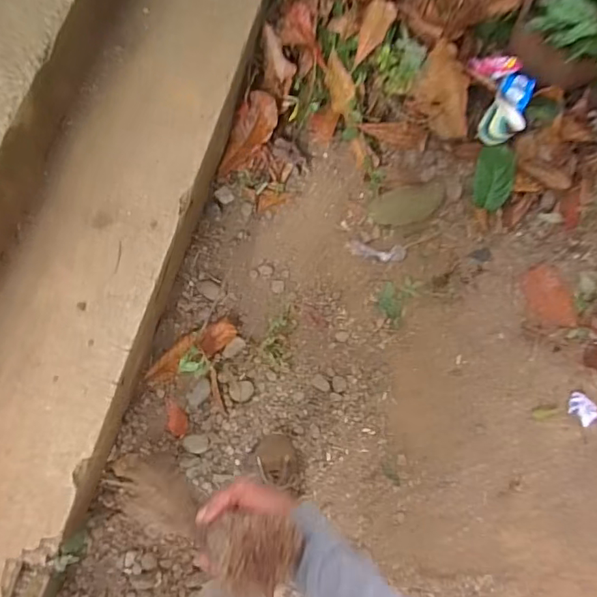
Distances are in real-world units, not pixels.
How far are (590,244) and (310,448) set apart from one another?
0.901 m

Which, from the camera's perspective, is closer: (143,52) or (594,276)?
(143,52)

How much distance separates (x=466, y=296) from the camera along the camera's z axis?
4.272 feet

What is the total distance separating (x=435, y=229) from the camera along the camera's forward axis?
1328 millimetres

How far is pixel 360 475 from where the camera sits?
1175mm

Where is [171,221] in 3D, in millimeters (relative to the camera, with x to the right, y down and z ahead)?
(-266, -162, 1070)

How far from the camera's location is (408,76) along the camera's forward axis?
52.07 inches

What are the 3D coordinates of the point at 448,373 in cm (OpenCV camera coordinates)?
(36.9, 18.5, 125.1)

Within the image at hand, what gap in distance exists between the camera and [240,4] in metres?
1.199

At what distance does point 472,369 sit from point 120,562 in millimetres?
909

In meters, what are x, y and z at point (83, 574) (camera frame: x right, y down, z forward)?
(-0.443, 0.568, 1.048)

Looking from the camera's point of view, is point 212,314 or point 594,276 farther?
point 594,276

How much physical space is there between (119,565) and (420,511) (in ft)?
2.200

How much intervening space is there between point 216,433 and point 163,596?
1.125 ft

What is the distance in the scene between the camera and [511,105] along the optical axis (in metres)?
1.319

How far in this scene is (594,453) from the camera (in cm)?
124.6

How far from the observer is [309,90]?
51.28 inches

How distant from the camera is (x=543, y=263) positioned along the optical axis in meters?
1.329

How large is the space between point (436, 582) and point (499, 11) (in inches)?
58.04

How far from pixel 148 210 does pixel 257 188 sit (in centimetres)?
32.0
